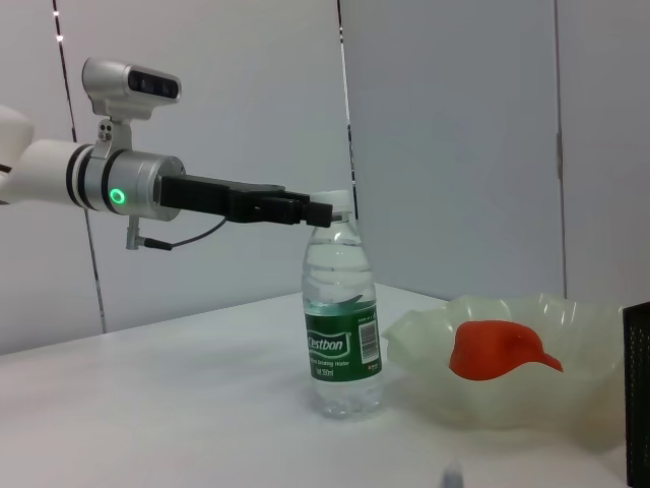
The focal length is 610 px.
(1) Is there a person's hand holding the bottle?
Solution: No
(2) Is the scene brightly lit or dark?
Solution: Brightly lit
(3) How far off is the fruit plate at 508,390 from whoever took this picture in centimetres?
Solution: Approximately 42.4 cm.
(4) As seen in the photo, which lies farther from the camera: the surface at 161,286 or the bottle at 340,323?
Solution: The surface at 161,286.
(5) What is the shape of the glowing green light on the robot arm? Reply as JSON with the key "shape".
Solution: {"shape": "ring"}
